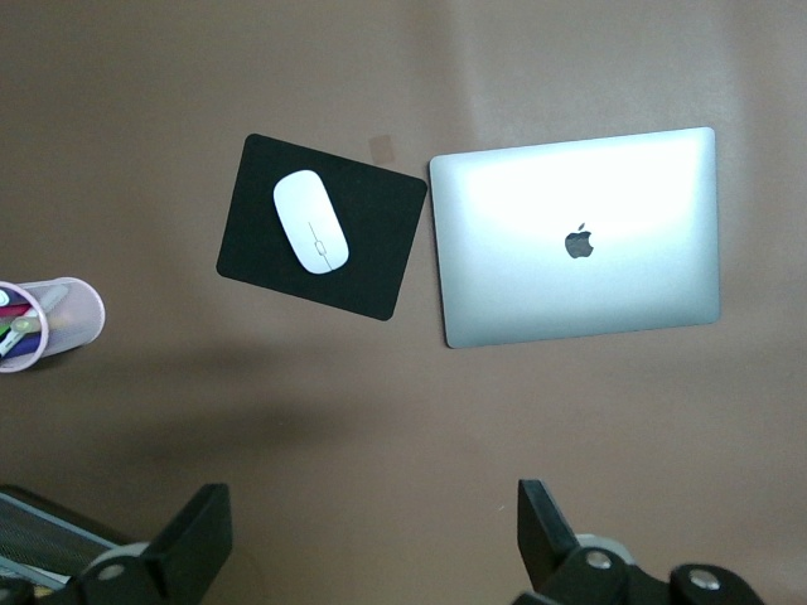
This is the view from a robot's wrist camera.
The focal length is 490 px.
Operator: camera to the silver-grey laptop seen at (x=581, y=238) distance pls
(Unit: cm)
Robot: 52.6 cm.
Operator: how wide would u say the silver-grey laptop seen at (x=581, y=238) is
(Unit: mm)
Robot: 208 mm.
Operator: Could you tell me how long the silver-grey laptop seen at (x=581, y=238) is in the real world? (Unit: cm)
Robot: 30.0 cm.
